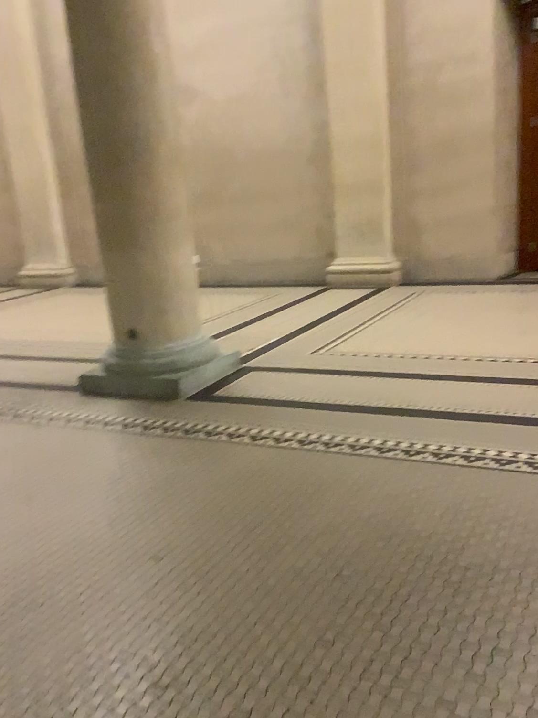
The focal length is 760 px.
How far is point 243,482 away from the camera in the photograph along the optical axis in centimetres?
313

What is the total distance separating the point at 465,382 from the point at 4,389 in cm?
274

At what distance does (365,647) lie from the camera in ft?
6.43

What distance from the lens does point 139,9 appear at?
4.06 metres

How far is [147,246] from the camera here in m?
4.42

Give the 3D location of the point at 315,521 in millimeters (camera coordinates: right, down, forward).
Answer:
(166, 584, 2717)

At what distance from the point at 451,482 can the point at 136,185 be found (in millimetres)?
2424

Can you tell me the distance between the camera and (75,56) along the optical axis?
13.5 ft

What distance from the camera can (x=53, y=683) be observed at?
6.34 ft

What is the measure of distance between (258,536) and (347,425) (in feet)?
3.76

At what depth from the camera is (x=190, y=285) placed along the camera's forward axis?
4.60 meters

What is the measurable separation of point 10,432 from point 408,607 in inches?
101

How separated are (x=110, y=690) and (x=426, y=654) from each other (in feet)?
2.60

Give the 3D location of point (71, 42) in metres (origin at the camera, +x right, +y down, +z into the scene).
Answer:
(-1.04, -1.67, 4.09)

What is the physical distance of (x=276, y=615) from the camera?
2148 mm

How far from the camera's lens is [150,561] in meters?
2.52

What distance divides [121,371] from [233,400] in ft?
2.35

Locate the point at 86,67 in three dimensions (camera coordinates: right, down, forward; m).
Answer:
(-0.96, -1.54, 4.07)
